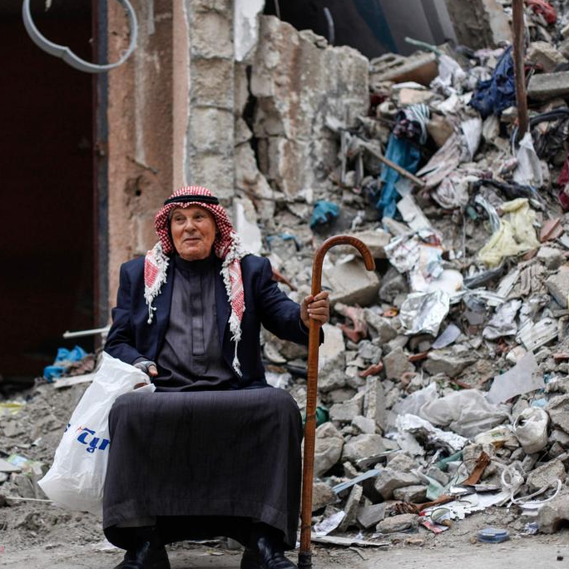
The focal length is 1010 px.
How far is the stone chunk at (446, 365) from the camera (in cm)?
548.4
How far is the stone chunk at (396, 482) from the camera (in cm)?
448.4
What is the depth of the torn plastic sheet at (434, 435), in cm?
493.0
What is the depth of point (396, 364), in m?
5.523
